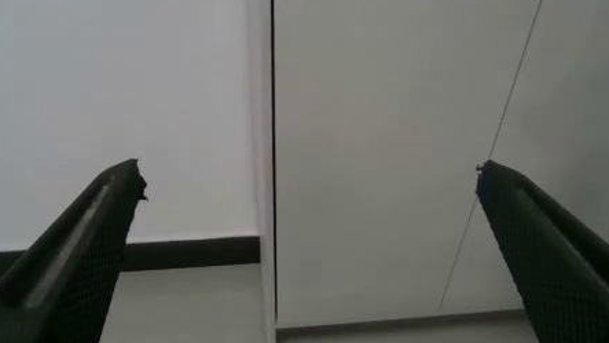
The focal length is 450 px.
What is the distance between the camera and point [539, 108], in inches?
16.3

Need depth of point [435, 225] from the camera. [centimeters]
47.9

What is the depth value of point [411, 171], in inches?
16.9

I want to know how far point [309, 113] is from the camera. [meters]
0.374

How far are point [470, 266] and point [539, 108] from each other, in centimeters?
20.4

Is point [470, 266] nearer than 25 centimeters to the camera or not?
No

